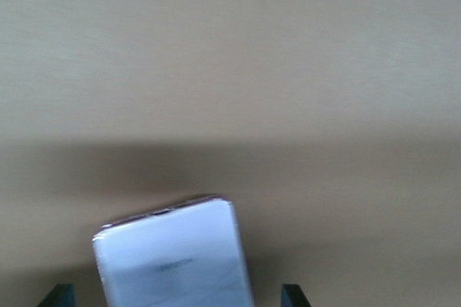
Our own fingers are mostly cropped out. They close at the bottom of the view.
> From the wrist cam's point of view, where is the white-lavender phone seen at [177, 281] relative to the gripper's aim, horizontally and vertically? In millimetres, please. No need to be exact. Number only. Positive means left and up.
(+0, +6)
